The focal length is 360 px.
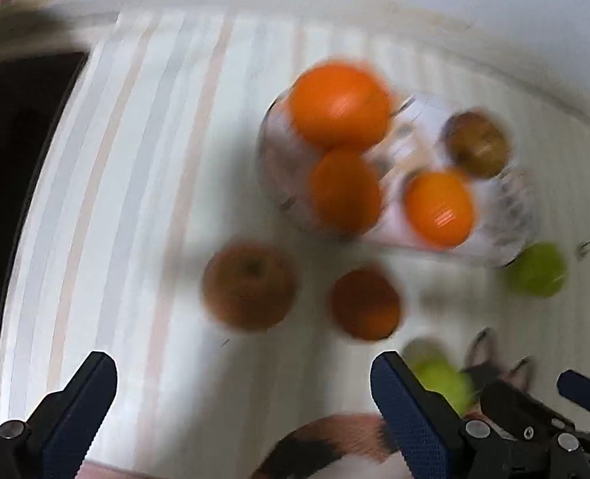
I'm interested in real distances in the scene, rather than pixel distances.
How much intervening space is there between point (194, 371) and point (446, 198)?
227 mm

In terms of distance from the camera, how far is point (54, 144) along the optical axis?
0.28 metres

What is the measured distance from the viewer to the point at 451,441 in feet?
0.23

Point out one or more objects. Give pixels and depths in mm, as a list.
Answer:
- small orange [365, 302]: 228 mm
- red apple [248, 285]: 210 mm
- brownish apple [476, 143]: 272 mm
- patterned oval plate [508, 204]: 315 mm

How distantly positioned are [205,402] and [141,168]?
200 mm

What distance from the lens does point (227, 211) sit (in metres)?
0.28

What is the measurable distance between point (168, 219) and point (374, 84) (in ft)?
0.63

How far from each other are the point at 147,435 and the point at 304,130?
0.26 metres

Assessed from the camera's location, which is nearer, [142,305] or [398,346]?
[142,305]

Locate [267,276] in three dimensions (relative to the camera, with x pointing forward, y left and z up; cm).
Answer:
(21.4, 1.6, -2.2)

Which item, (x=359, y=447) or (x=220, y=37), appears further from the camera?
(x=220, y=37)

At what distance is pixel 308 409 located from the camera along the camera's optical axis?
24.7 centimetres

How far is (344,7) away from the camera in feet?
1.10

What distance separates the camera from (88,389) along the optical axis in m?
0.08

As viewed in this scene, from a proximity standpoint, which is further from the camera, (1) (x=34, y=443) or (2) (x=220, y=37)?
(2) (x=220, y=37)

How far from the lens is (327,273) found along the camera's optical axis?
28.0 cm

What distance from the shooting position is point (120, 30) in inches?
12.91

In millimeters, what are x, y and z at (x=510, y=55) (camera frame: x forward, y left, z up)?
(356, -288, 236)
